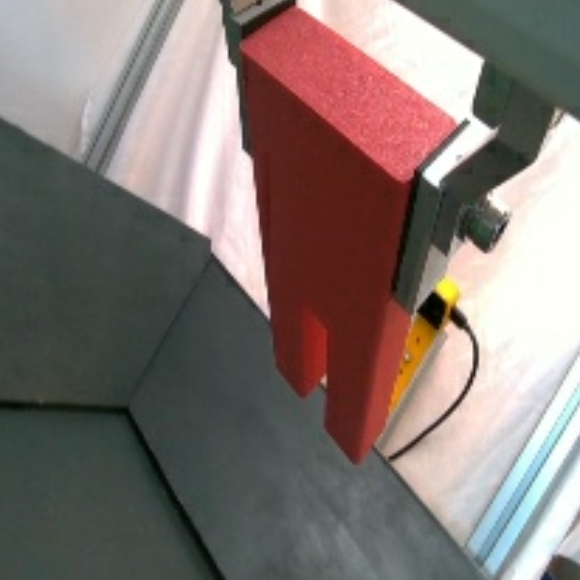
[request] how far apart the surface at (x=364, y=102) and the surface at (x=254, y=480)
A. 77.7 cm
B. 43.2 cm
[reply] B.
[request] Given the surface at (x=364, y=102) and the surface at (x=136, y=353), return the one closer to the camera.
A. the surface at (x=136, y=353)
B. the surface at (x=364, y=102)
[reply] B.
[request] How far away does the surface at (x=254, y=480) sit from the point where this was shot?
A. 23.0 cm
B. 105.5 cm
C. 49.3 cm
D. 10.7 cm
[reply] C.
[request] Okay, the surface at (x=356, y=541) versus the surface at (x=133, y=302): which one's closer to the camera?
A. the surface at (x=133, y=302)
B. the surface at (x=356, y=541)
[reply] B.
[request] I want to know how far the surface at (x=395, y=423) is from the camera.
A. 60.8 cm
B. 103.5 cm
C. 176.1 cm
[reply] A.
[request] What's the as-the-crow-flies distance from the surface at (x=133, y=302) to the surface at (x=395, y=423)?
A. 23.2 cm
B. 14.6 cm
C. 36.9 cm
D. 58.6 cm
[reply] C.
